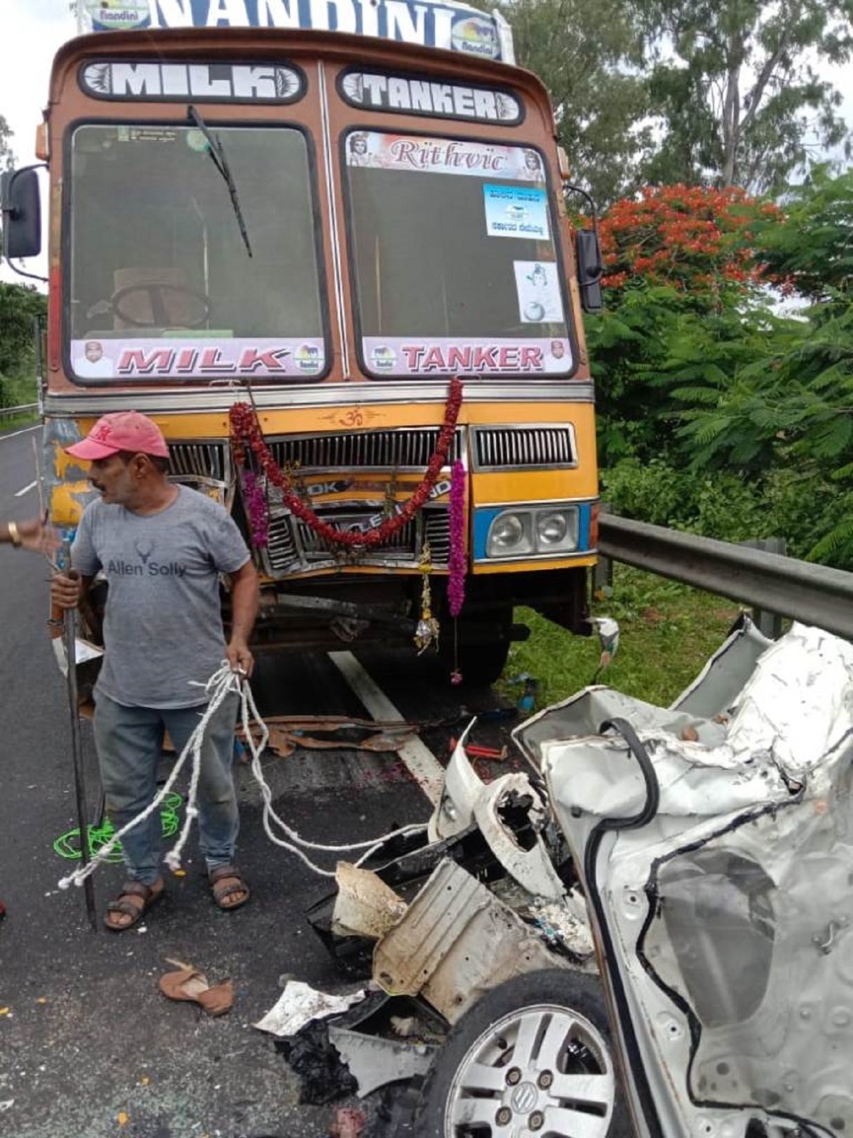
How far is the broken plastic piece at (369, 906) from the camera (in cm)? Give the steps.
Opposite edges: (370, 870), (370, 939)
Actual span ~ 21.1 cm
Apparent span = 939 - 870 = 69 px
Focal length ~ 1000 px
Distance from the camera = focal length * actual span / apparent span = 1000 * 21.1 / 69 = 305.8 cm
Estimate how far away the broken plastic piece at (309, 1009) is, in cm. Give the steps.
Opposite edges: (263, 1032), (361, 989)
Actual span ~ 32.2 cm
Apparent span = sqrt((361 - 263)**2 + (1032 - 989)**2) = 107 px
Distance from the camera = focal length * actual span / apparent span = 1000 * 32.2 / 107 = 300.9 cm
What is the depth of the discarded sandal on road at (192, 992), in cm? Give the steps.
Opposite edges: (160, 975), (234, 1002)
Actual span ~ 24.8 cm
Apparent span = sqrt((234 - 160)**2 + (1002 - 975)**2) = 79 px
Distance from the camera = focal length * actual span / apparent span = 1000 * 24.8 / 79 = 313.9 cm
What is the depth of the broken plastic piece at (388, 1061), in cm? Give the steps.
Opposite edges: (328, 1034), (434, 1056)
Actual span ~ 28.5 cm
Apparent span = sqrt((434 - 328)**2 + (1056 - 1034)**2) = 108 px
Distance from the camera = focal length * actual span / apparent span = 1000 * 28.5 / 108 = 263.9 cm
